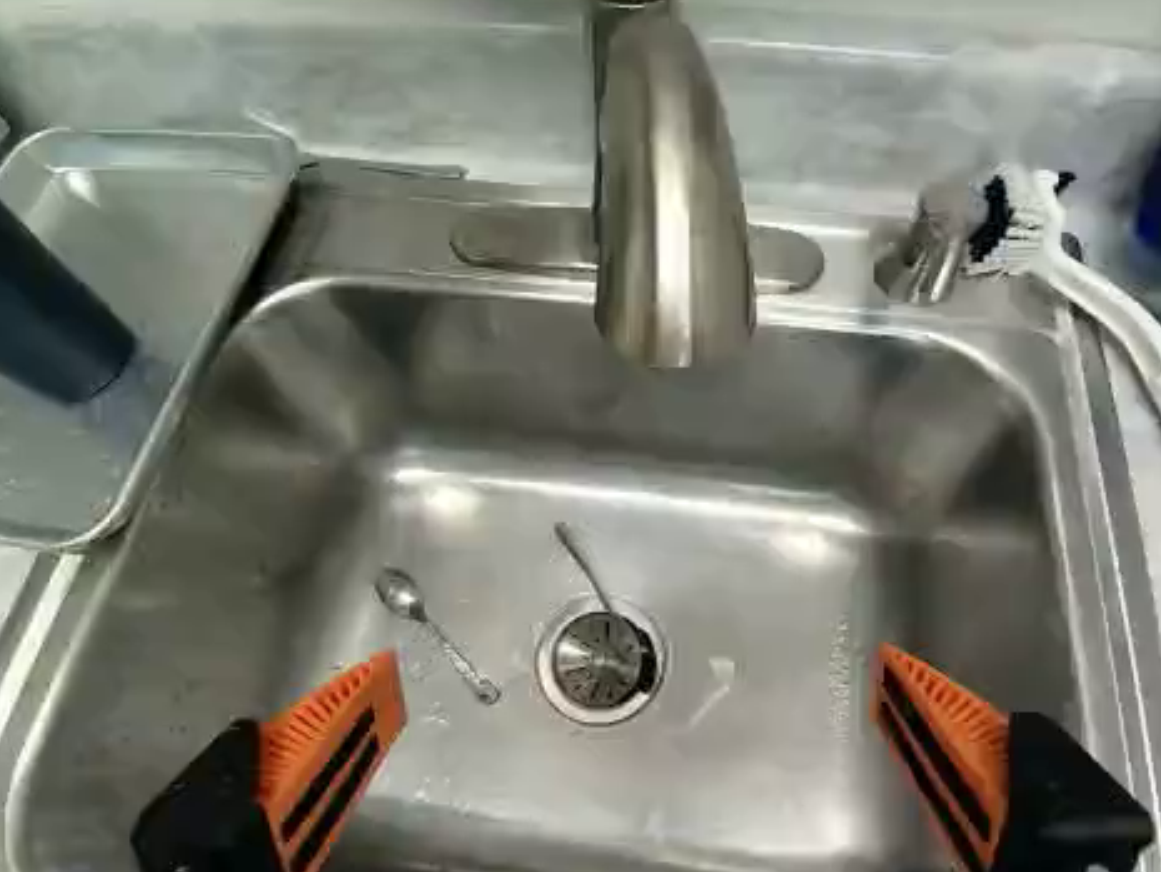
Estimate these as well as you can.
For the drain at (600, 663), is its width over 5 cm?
Yep

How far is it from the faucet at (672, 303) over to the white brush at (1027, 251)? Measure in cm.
33.7 cm

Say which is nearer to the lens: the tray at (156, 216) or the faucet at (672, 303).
The faucet

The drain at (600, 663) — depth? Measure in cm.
53.6 cm

